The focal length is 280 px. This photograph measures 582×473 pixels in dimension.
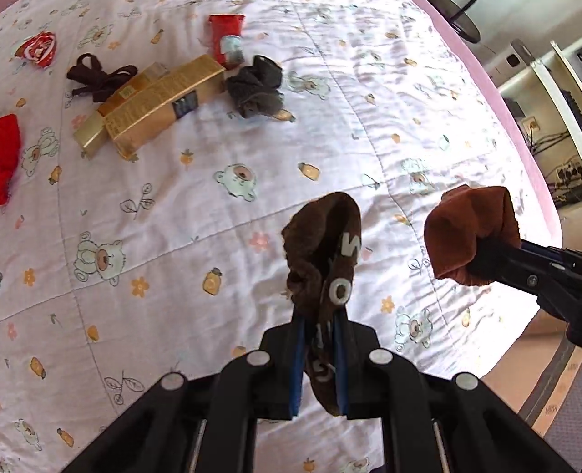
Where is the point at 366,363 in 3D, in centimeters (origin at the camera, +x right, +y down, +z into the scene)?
(2.1, 3.8, 7.4)

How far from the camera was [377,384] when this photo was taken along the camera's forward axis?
69mm

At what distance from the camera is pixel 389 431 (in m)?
0.05

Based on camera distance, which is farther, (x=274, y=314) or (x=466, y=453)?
(x=274, y=314)

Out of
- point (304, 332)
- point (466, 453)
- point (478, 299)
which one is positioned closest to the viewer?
point (466, 453)

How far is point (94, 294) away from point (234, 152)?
7.48 inches

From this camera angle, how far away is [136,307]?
0.690ft

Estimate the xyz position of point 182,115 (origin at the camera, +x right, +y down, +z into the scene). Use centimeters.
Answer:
(-11.3, -12.2, 25.2)

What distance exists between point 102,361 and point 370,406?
236mm

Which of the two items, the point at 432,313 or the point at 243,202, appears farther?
the point at 432,313

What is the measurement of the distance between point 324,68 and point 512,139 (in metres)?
0.45

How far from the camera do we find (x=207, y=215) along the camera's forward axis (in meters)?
0.24

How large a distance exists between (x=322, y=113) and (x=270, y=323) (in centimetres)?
23.5

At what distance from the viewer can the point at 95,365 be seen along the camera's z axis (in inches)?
7.27

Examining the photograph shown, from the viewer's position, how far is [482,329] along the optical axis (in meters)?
0.29

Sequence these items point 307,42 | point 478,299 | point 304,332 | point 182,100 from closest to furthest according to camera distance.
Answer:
point 304,332, point 182,100, point 478,299, point 307,42

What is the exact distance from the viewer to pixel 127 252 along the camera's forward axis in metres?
0.22

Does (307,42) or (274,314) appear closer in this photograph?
(274,314)

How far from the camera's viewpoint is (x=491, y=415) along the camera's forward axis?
0.05 metres

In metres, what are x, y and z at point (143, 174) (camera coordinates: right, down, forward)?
(-0.141, -0.058, 0.235)

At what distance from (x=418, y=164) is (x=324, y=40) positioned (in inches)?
9.01

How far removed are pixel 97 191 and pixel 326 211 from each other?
0.23 m

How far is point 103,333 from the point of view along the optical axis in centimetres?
19.5
